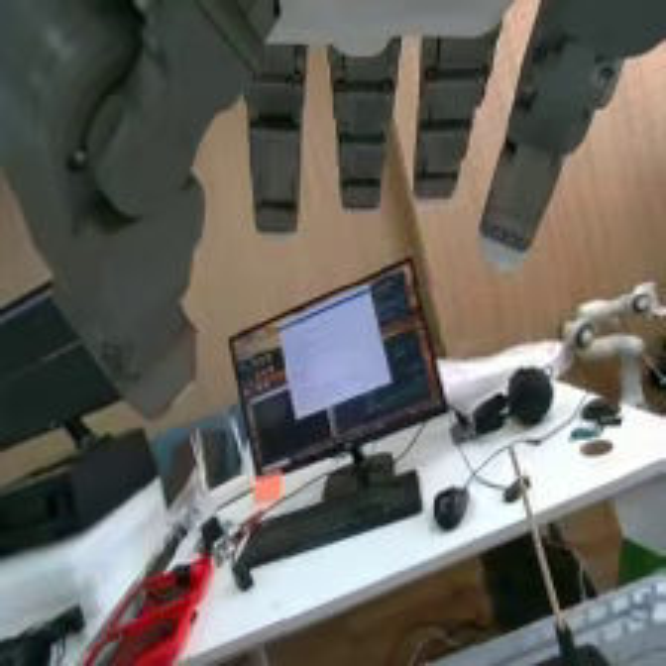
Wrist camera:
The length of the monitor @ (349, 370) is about 53.1 cm.
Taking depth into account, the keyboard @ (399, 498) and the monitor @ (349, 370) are 29.3 cm apart.
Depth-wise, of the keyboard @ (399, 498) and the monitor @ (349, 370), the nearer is the keyboard.
